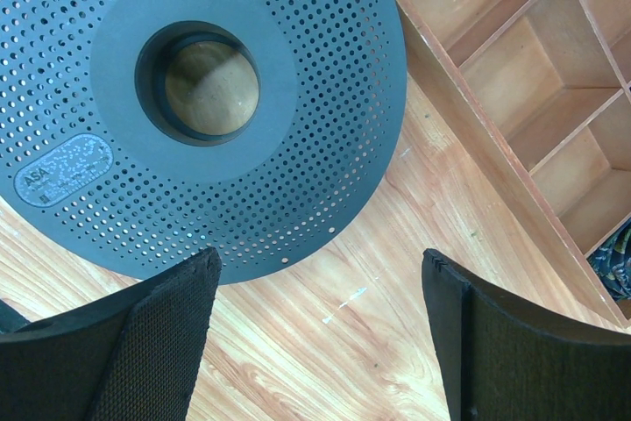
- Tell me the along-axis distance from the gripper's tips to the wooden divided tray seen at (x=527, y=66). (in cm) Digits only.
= 17.1
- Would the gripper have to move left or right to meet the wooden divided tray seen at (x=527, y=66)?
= right
